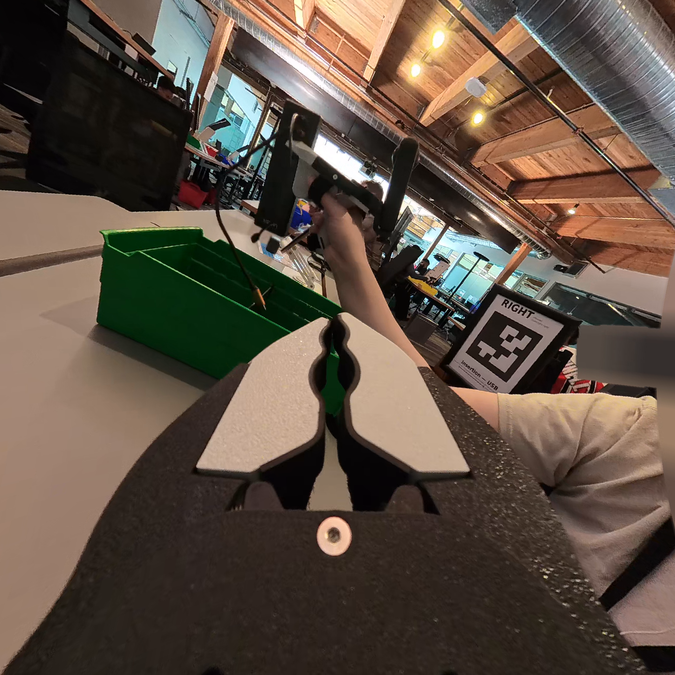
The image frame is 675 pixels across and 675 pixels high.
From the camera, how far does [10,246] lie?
336 mm

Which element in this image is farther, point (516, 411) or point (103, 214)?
point (103, 214)

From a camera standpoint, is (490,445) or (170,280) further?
(170,280)

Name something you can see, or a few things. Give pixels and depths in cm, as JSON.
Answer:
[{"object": "framed black-and-white marker sign", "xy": [511, 350], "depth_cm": 77.4}, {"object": "hub", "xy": [277, 175], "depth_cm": 40.0}, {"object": "bin", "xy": [175, 303], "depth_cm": 28.7}, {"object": "grey table", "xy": [55, 383], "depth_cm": 22.8}]

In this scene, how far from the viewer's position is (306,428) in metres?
0.073

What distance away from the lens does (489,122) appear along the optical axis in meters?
4.550

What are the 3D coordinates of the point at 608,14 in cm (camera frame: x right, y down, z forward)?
(159.2, -190.0, 166.5)

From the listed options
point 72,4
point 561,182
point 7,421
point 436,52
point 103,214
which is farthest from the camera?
point 561,182

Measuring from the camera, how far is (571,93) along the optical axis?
316.6 centimetres

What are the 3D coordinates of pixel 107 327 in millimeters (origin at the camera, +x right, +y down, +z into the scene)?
(-249, -10, 307)

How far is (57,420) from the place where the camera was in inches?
8.13

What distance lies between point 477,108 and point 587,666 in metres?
6.064

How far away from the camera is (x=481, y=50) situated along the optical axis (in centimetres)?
344.8

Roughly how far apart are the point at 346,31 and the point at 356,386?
684.1cm

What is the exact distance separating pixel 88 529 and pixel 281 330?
0.197m

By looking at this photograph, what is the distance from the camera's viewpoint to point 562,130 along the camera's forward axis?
3.523m

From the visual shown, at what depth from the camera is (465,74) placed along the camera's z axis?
12.238ft

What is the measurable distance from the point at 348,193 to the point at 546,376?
1.725m
